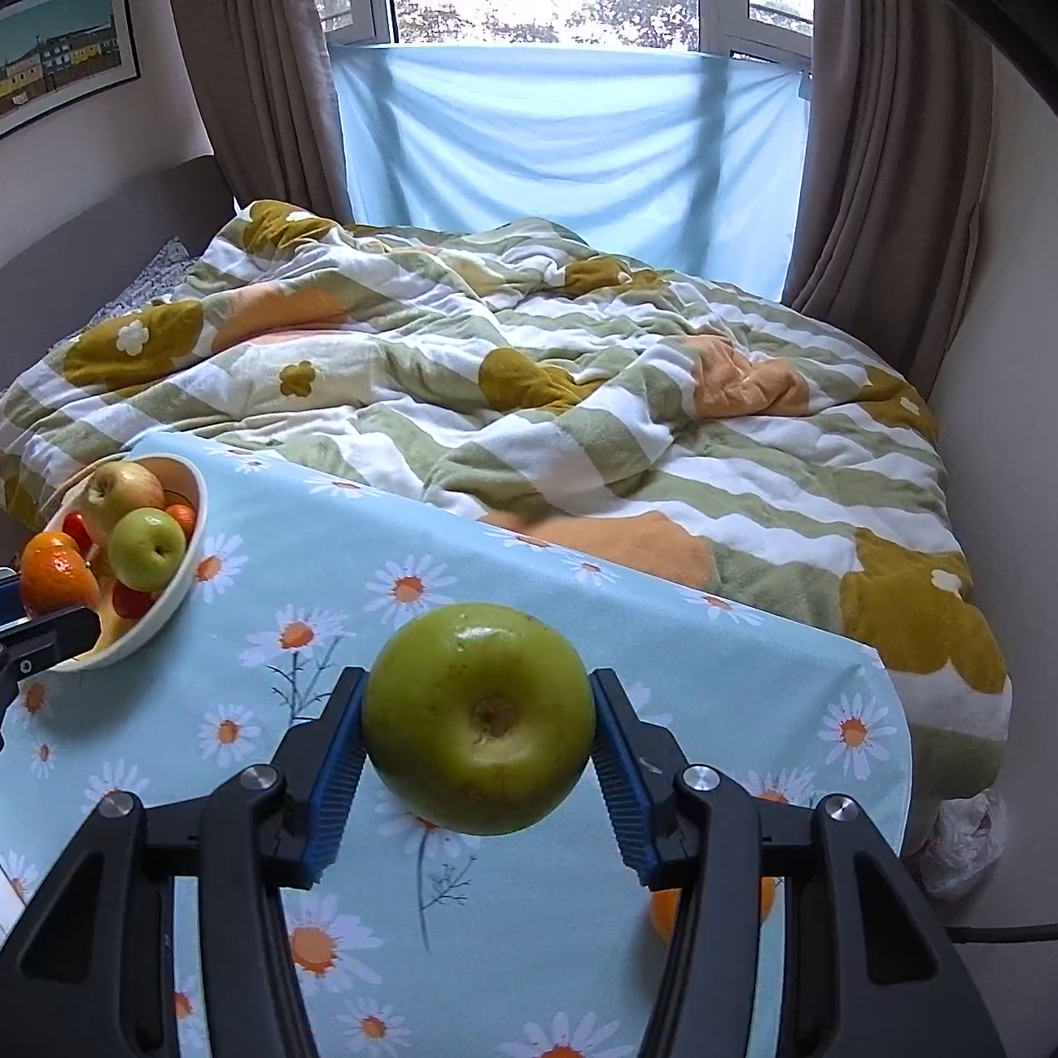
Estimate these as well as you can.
| width across the green apple at 480,710 | 48 millimeters |
| 3D distance between the orange at 55,574 and the green apple at 480,710 | 168 millimeters |
| depth of the orange at 55,574 | 139 millimeters |
| farther of the green apple at 480,710 and the flowered quilt at 530,373 | The flowered quilt |
